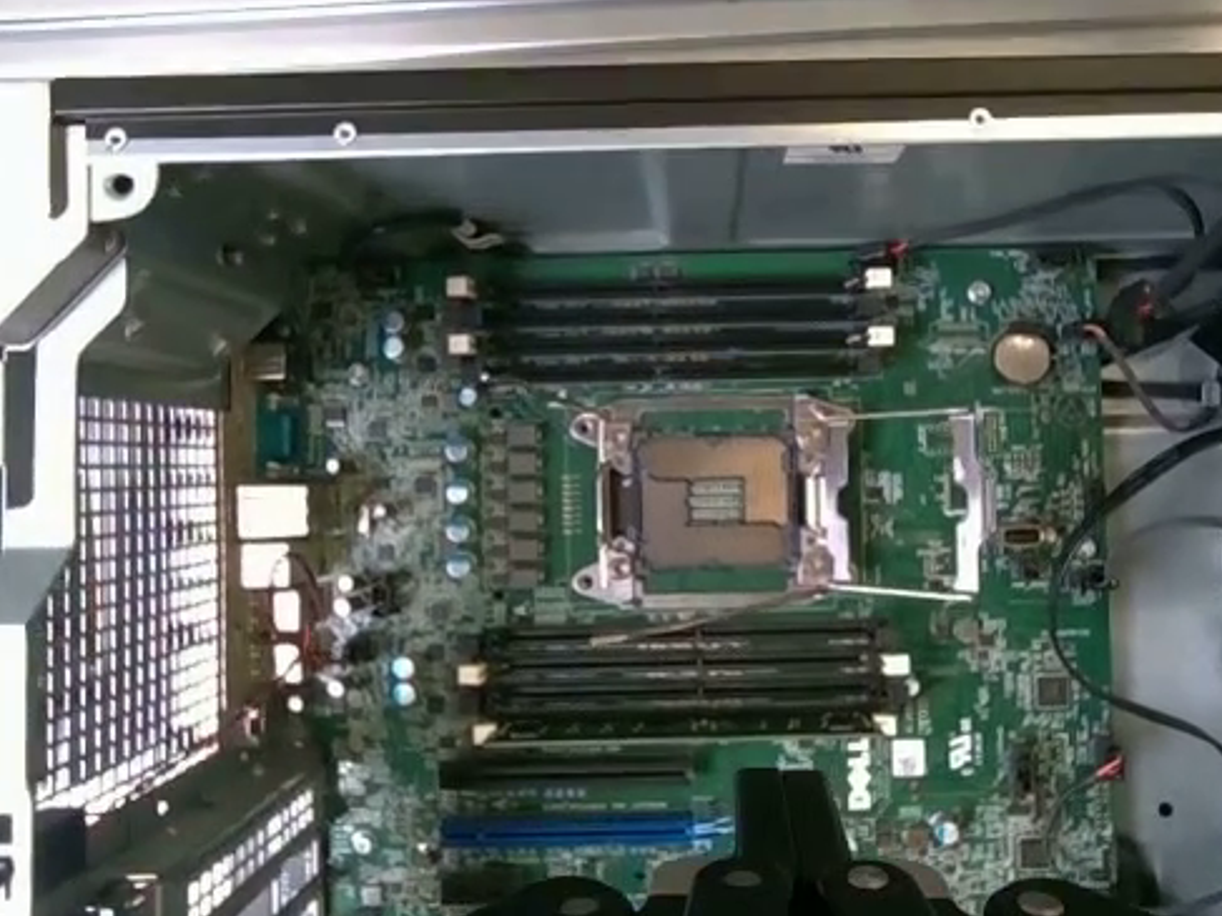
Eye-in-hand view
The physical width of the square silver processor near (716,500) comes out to 0.09 m.
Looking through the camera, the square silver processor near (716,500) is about 0.36 m away.
